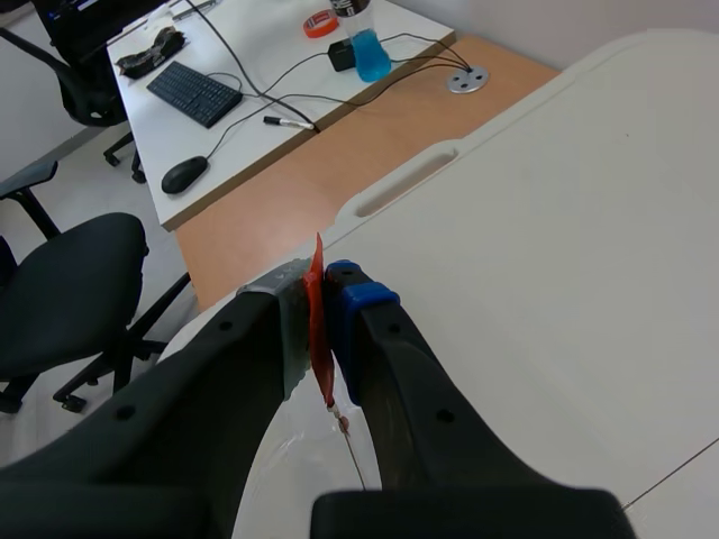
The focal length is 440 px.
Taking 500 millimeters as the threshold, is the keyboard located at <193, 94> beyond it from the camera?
Yes
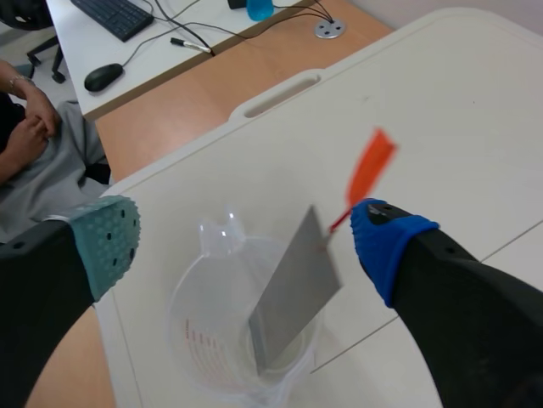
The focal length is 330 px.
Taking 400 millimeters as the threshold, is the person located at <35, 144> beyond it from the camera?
Yes
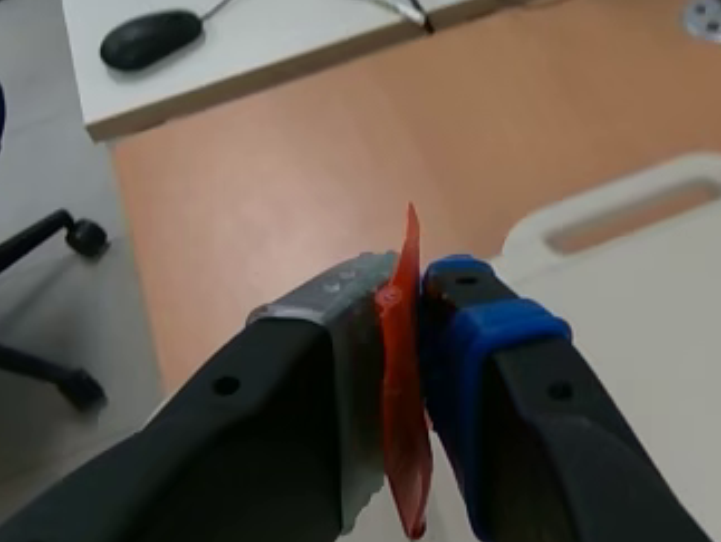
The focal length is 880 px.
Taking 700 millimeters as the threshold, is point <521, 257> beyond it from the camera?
No
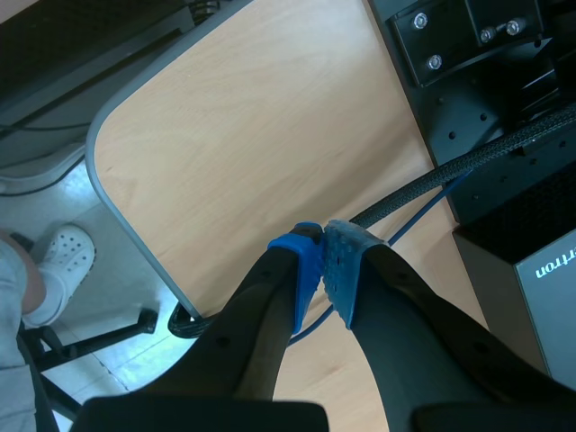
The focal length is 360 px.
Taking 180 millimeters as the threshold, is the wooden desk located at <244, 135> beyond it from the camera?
Yes
